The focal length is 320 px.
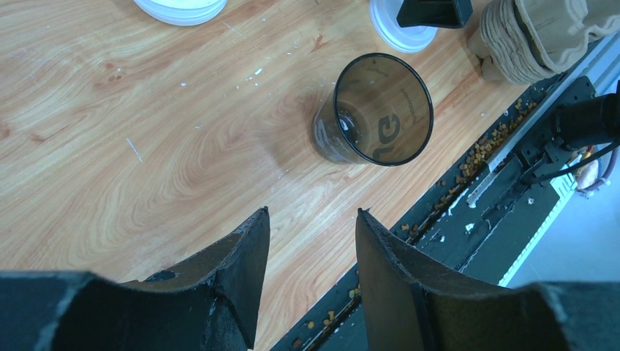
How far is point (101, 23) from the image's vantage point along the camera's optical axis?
0.860ft

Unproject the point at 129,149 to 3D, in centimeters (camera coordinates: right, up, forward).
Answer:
(-15.5, 2.4, 26.1)

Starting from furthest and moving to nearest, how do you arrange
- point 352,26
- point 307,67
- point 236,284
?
point 352,26, point 307,67, point 236,284

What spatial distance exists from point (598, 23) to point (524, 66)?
0.132 metres

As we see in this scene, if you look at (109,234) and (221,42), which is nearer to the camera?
(109,234)

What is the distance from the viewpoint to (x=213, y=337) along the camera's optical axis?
0.064 meters

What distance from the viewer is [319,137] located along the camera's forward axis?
0.289 meters

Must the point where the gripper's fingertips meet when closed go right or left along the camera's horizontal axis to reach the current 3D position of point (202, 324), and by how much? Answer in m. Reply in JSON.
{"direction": "left", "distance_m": 0.019}

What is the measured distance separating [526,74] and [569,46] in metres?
0.065

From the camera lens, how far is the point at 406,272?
7.9 centimetres

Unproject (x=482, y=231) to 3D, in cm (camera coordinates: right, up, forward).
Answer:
(20.6, -6.5, 38.7)

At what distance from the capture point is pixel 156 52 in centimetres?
27.5

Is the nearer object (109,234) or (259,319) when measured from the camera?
(109,234)

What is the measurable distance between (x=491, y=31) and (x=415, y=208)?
8.53 inches

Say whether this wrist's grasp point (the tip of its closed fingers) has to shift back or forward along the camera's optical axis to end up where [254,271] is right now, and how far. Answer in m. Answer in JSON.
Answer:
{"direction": "back", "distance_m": 0.042}

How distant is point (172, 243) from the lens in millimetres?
267

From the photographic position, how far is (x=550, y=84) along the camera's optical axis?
0.472 m

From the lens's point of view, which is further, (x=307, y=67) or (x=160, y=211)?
(x=307, y=67)

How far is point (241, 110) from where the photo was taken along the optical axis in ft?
0.974

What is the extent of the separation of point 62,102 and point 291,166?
7.62 inches

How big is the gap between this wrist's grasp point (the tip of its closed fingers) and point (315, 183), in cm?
16.8

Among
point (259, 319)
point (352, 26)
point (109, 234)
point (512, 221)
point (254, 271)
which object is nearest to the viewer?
point (254, 271)

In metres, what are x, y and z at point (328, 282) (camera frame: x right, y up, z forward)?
(0.013, -0.103, 0.312)

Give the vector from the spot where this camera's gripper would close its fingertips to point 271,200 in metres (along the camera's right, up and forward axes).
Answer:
(-0.040, -0.004, 0.150)

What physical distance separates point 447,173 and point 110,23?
38.8cm

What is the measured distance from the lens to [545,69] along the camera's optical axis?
13.42 inches

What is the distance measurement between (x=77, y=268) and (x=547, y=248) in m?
0.533
